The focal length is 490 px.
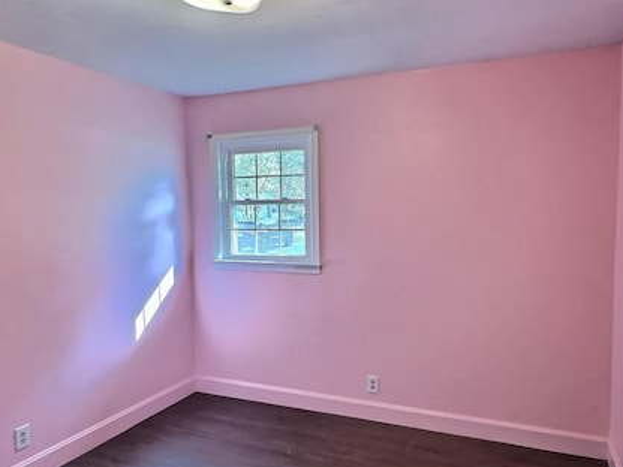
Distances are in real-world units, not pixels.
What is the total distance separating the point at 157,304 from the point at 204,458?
1212mm

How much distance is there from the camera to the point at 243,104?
3.75 metres

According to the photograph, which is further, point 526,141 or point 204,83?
point 204,83

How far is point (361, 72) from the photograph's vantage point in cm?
323

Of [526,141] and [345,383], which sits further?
[345,383]

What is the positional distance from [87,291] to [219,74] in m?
1.63

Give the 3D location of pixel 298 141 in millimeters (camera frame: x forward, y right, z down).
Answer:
(3558, -93, -663)

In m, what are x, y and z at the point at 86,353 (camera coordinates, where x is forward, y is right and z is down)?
(3.02, -1.41, 0.76)

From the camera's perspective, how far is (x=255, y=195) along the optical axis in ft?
12.5

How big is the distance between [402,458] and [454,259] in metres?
1.27

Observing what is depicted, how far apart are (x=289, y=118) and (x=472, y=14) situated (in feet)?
5.24

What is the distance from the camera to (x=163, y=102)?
3.70 meters

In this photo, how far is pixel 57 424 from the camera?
9.27ft

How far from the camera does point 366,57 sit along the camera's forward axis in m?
2.92

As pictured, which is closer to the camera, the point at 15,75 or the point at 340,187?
the point at 15,75

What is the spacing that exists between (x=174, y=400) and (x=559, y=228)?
9.88 ft

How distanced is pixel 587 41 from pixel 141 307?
323 cm

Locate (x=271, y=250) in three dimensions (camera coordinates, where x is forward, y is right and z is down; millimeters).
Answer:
(3754, -306, 136)

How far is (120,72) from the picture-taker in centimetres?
314

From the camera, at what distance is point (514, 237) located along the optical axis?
3011mm

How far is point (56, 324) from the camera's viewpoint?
111 inches
